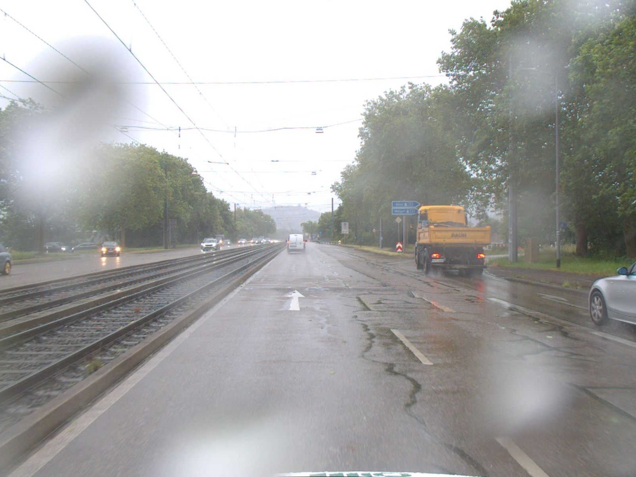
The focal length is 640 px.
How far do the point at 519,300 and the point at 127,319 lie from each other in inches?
375

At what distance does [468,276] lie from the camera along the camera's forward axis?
26.3 meters

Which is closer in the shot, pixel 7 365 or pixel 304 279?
pixel 7 365

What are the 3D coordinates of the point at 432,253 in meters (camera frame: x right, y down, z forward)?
(4.71, 0.58, 26.32)

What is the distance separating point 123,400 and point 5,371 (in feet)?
10.4

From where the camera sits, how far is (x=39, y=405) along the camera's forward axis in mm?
6640

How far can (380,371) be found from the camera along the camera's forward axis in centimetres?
749

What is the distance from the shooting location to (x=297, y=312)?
13147 millimetres

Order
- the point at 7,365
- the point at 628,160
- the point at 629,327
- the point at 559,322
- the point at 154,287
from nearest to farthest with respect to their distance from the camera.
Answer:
the point at 7,365 < the point at 629,327 < the point at 559,322 < the point at 154,287 < the point at 628,160

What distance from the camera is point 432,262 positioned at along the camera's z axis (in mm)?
26387

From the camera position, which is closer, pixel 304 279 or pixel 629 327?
pixel 629 327

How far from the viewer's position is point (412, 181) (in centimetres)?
6616

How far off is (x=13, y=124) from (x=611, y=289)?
48.6 meters

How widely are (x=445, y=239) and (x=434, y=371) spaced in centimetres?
1875

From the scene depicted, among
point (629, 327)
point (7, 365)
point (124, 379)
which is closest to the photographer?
point (124, 379)

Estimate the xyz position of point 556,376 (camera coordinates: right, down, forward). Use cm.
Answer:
(271, 149, 727)

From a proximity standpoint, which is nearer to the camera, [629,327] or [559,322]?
[629,327]

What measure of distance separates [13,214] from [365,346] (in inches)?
1948

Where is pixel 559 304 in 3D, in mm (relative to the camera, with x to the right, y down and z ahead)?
(5850, 1515, 15481)

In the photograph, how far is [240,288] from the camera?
1891cm

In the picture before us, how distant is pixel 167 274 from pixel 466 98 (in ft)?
84.3

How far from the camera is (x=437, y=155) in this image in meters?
63.7

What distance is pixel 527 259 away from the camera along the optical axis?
35.8 meters
